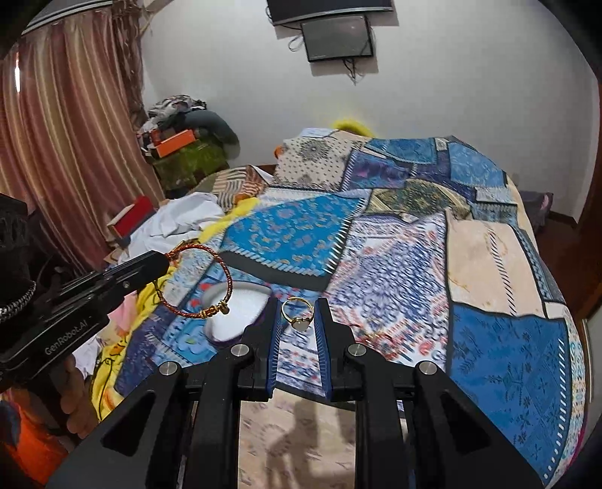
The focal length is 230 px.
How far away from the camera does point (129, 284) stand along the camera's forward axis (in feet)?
0.419

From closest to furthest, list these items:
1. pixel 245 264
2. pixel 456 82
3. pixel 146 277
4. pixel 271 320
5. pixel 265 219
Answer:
pixel 271 320, pixel 146 277, pixel 245 264, pixel 265 219, pixel 456 82

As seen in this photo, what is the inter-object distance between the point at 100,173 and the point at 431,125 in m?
2.363

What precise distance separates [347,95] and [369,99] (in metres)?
0.143

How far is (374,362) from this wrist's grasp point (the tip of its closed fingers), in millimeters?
66

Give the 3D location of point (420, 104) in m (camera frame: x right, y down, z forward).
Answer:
(0.775, -0.884, 1.054)

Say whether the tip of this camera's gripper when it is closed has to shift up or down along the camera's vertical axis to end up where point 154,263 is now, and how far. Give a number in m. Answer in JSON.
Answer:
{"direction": "up", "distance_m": 0.026}

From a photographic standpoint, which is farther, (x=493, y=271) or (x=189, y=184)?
(x=189, y=184)

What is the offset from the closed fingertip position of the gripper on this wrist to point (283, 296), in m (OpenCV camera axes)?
(-0.016, 0.030, 0.188)

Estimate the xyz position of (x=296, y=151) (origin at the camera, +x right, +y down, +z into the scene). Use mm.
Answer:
(9, -313, 698)

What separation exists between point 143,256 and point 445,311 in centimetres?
28.2

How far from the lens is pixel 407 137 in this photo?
4.081ft

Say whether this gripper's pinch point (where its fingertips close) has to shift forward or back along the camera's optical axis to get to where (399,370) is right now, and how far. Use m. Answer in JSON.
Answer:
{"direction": "back", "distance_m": 0.063}

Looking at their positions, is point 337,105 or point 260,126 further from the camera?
point 260,126

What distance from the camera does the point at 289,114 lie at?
142.7 centimetres

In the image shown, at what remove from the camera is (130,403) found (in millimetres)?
44

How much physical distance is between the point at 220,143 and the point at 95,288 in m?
1.862

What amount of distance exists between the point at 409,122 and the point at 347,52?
22.74 inches

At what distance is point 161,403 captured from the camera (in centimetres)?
4.8

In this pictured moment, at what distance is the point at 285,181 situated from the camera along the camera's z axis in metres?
0.692

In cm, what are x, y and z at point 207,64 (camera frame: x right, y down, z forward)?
(-66.7, -142.5, 127.8)

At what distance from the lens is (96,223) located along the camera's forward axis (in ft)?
4.132

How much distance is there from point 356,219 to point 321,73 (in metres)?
1.302

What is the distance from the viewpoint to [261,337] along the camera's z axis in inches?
3.44

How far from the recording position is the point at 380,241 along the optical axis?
13.48 inches

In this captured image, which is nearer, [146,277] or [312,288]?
[146,277]

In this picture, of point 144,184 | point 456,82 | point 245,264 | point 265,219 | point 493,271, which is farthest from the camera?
point 144,184
